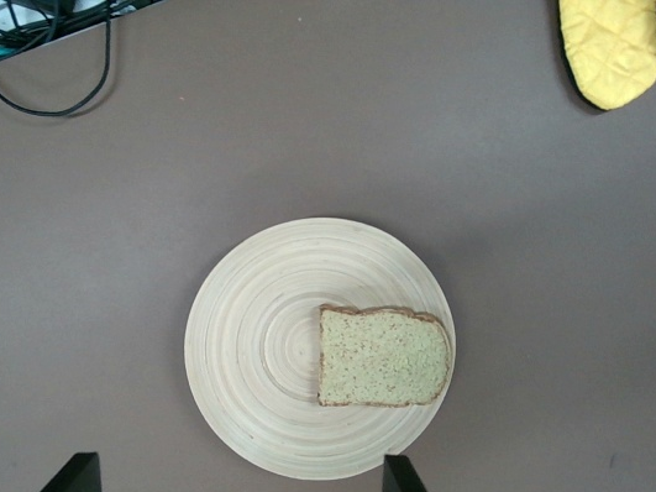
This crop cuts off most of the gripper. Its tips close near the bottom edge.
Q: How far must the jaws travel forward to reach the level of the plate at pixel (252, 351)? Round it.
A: 39 cm
